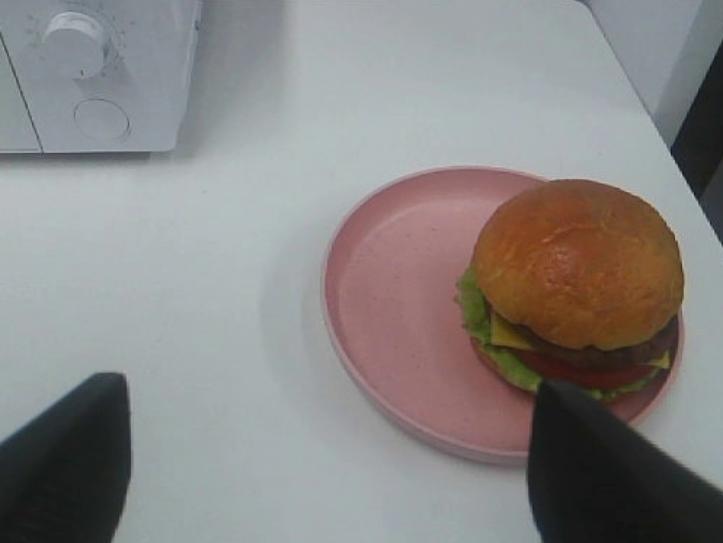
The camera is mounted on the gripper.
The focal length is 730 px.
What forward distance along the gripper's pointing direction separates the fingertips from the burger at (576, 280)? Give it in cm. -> About 20.5 cm along the axis.
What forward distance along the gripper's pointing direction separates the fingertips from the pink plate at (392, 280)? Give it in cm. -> About 31.6 cm along the axis.
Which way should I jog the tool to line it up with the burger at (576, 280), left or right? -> It's right for the burger at (576, 280).
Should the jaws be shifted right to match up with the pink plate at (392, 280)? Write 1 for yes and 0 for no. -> 1
